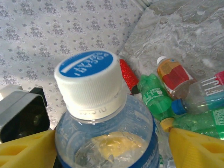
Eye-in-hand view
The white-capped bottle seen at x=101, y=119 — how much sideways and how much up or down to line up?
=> 0.7 centimeters left and 2.2 centimeters up
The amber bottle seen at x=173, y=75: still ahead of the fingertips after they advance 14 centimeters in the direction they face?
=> yes
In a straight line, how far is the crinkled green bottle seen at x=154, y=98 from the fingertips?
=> 22.7 centimeters
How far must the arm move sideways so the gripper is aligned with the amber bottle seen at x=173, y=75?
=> 12.9 centimeters right
